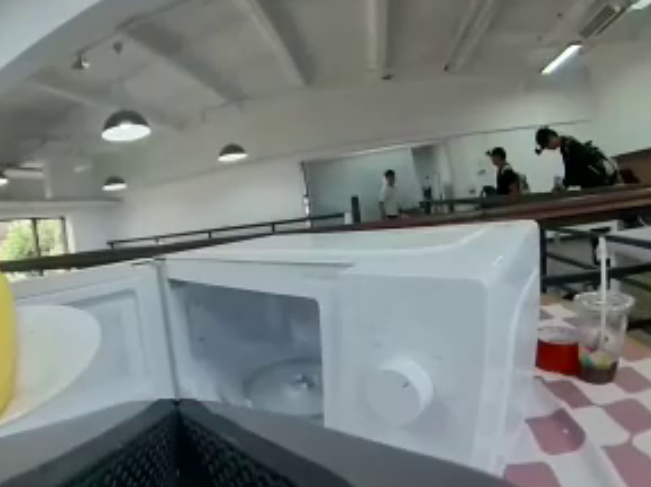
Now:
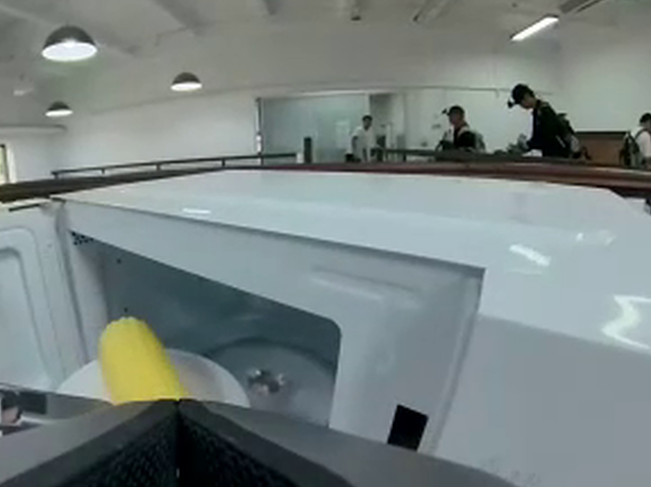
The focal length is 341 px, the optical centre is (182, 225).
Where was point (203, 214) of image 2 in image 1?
[254, 257]
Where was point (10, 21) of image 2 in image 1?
[69, 105]
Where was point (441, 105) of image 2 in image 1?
[483, 149]
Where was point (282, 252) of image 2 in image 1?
[290, 270]
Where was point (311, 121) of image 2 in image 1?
[357, 179]
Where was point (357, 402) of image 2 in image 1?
[329, 334]
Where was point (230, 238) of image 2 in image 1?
[268, 267]
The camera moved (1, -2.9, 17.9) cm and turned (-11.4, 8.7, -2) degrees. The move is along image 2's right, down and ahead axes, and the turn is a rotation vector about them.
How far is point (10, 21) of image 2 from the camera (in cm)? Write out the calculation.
Same point in image 1: (69, 105)
Lens distortion: too large to triangulate
Depth: about 370.6 cm
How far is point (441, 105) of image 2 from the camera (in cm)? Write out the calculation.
Same point in image 1: (483, 149)
Lens distortion: too large to triangulate
Depth: about 417.2 cm
